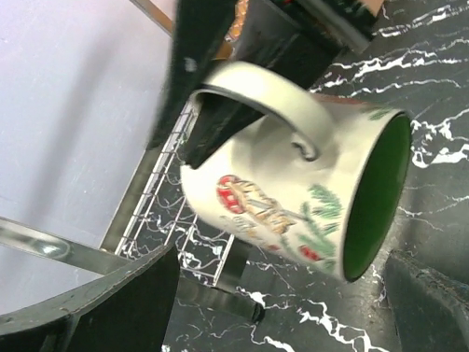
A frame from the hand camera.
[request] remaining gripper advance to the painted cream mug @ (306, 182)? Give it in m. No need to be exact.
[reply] 0.04 m
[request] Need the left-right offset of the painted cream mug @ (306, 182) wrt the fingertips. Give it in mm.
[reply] right 12 mm
